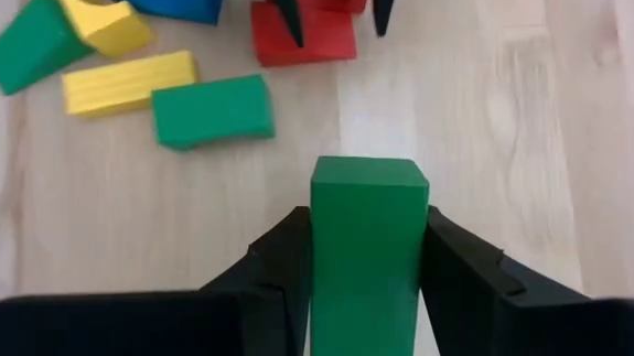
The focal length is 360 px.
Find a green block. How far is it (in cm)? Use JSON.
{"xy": [212, 110], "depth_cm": 18.6}
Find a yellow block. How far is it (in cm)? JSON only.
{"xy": [130, 84], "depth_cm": 20.1}
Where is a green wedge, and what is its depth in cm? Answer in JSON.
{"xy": [32, 49], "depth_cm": 20.2}
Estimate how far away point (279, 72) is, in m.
0.22
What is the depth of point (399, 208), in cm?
8.6
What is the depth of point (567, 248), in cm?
21.3
